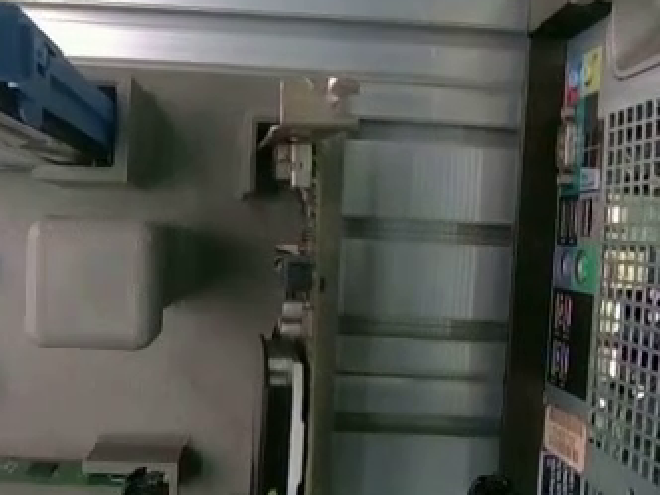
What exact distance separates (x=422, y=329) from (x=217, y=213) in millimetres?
95

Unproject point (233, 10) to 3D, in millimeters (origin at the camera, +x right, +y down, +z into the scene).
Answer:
(-39, -95, 313)

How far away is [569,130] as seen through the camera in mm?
295

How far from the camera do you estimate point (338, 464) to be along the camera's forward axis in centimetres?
32.1

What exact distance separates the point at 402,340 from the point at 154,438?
0.11 m

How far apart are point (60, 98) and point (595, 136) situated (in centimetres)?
17.9

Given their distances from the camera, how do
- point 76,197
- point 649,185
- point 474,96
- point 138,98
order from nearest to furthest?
point 649,185 < point 138,98 < point 76,197 < point 474,96

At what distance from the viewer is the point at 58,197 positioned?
301mm

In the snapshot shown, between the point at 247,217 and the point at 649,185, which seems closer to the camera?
the point at 649,185

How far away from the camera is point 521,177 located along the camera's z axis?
0.31 m

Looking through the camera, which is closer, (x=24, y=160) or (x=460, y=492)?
(x=24, y=160)

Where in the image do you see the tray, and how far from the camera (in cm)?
[98,285], 16.8 cm

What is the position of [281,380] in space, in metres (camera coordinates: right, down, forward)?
(-0.015, 0.041, 0.237)

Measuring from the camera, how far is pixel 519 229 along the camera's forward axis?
30.8cm

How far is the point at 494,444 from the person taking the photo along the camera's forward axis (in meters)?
0.33

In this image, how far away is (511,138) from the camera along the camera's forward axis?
0.32m

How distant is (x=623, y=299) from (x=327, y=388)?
0.376 feet

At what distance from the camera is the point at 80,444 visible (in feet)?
1.00
